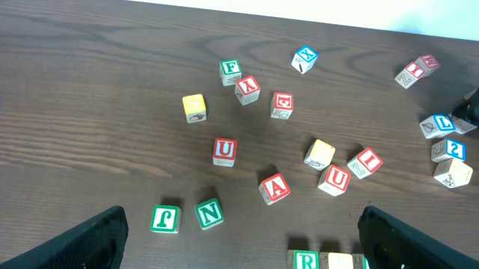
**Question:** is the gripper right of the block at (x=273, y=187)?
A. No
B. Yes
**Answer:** A.

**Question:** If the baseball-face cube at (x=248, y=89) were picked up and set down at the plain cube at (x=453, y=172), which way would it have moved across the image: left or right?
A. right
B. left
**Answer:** A.

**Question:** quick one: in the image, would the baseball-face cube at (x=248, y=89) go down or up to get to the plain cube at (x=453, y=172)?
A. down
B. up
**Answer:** A.

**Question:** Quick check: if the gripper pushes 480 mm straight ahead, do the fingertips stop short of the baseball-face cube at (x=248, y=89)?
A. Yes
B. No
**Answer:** B.

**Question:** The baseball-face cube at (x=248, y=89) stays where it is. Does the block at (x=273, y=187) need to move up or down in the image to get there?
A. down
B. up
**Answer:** B.

